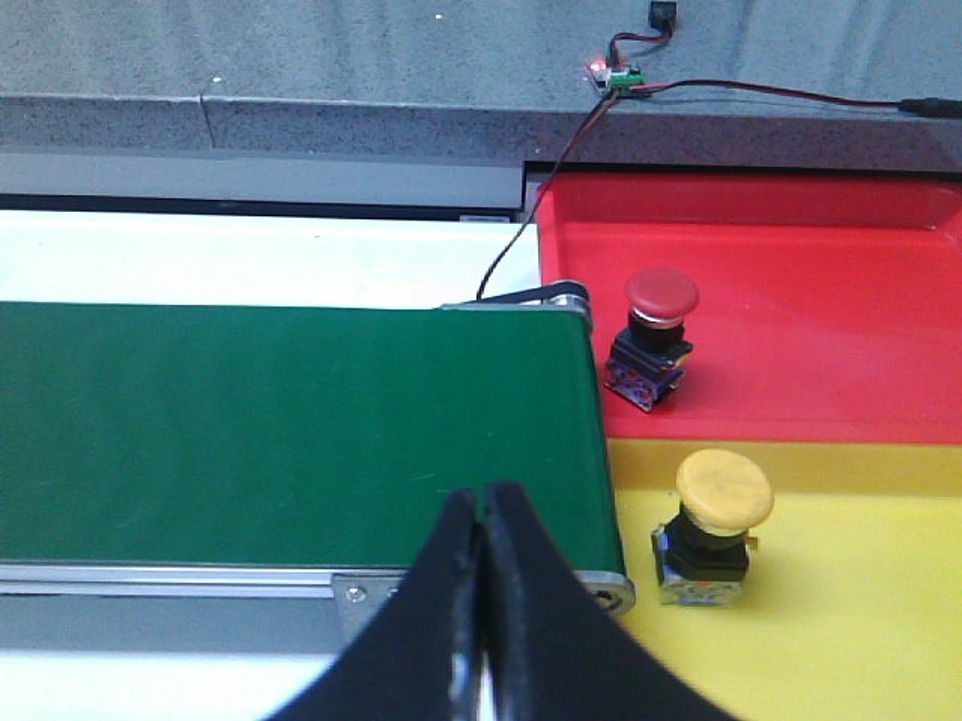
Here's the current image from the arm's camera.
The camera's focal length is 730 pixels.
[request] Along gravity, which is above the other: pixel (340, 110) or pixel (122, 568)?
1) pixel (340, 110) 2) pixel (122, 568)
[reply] 1
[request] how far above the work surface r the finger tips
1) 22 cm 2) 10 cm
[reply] 1
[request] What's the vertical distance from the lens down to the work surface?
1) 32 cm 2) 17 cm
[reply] 1
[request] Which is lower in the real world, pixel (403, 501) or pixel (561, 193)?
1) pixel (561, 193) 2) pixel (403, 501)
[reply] 1
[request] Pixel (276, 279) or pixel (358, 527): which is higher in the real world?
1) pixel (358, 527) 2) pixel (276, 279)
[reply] 1
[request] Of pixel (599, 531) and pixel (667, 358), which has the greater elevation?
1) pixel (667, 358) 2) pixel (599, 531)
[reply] 2
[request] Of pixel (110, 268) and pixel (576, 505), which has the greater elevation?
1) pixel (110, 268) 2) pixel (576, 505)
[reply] 2
